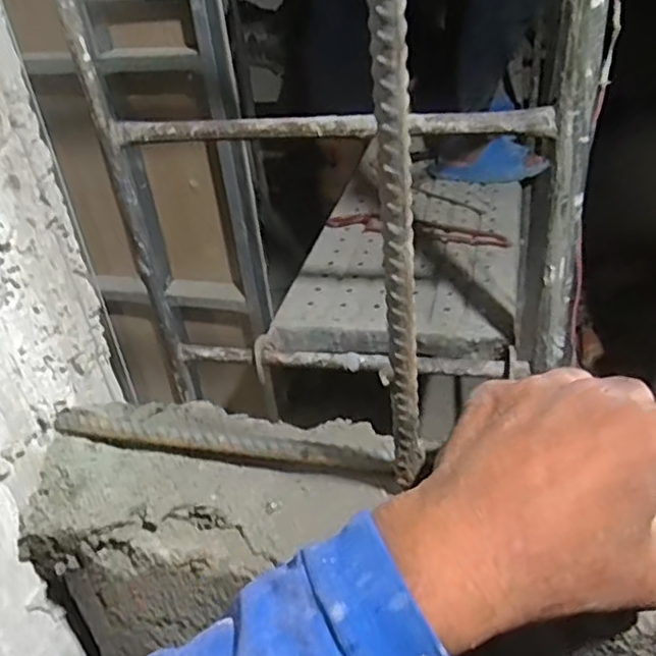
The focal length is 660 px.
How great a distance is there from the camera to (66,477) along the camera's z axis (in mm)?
328

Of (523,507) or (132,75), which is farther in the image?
(132,75)

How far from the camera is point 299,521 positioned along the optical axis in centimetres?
29.7

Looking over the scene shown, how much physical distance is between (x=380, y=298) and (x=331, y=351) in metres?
0.142

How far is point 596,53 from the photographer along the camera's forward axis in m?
0.696

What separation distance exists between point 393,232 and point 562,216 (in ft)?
2.133

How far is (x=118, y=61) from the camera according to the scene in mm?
1468

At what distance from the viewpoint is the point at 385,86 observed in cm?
19.8

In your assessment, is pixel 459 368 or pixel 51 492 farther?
pixel 459 368

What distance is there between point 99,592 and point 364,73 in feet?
6.302

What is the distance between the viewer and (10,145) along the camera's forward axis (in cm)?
29.5

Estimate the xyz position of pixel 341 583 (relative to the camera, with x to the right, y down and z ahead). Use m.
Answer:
(0.005, 0.084, 0.217)

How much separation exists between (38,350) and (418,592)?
0.715 feet

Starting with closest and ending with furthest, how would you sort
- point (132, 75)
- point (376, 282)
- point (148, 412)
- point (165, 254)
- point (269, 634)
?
point (269, 634) < point (148, 412) < point (376, 282) < point (132, 75) < point (165, 254)

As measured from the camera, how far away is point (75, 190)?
181.2 cm

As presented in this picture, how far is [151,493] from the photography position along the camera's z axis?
1.040 feet

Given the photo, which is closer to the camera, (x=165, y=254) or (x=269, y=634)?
(x=269, y=634)

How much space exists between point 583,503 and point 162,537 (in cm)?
18.6

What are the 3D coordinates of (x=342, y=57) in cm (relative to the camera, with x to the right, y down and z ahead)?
(4.6, -83.5, 203.3)

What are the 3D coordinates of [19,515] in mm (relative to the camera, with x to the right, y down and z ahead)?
(-150, 91, 320)

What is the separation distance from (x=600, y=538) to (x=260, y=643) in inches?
4.56

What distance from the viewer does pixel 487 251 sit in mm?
1272

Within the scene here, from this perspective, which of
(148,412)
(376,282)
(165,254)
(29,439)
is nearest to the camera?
(29,439)
